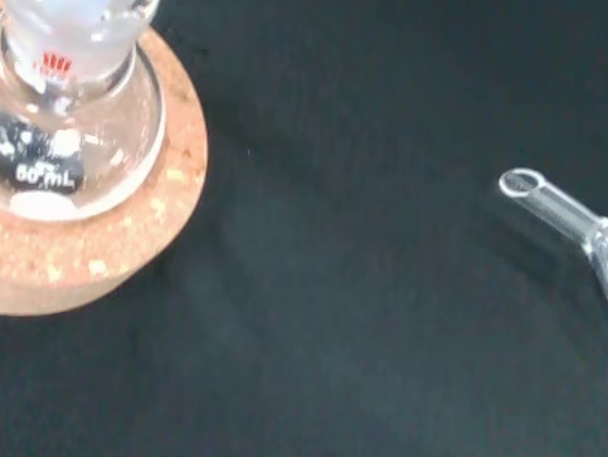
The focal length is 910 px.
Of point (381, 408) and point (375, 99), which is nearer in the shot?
point (381, 408)

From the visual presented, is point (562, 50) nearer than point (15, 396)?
No

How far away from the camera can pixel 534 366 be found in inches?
11.59

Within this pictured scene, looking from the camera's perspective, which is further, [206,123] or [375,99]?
[375,99]

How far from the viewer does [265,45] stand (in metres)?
0.282

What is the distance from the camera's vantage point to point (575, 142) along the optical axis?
1.117 ft

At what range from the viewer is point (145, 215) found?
0.209 metres

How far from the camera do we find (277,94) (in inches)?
10.95

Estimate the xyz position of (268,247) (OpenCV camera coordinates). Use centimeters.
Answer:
(-1.0, 0.5, 25.9)

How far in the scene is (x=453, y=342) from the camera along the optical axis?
0.924ft

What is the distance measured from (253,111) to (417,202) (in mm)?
62

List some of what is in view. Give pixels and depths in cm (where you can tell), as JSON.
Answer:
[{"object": "flask", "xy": [50, 118], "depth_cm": 18.4}, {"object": "cork ring", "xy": [23, 236]}]

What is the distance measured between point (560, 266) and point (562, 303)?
13 mm

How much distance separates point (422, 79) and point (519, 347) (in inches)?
3.72

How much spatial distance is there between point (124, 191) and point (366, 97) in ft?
0.377

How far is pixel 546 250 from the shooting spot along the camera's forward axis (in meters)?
0.314

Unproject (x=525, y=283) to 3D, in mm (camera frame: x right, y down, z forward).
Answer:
(73, 18, 305)

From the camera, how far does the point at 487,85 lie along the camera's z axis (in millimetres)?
327
